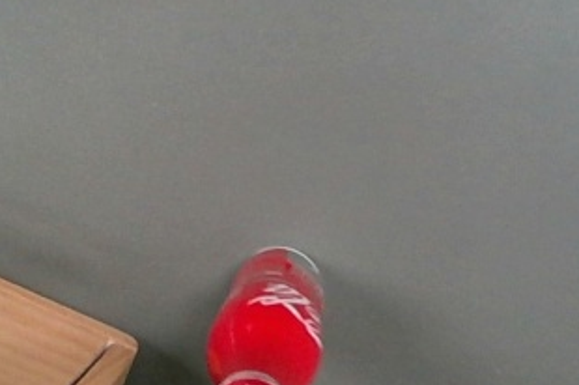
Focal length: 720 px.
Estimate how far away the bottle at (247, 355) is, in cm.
31.5
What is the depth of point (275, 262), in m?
0.39
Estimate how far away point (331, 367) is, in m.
0.44
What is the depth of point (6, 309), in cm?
39.0
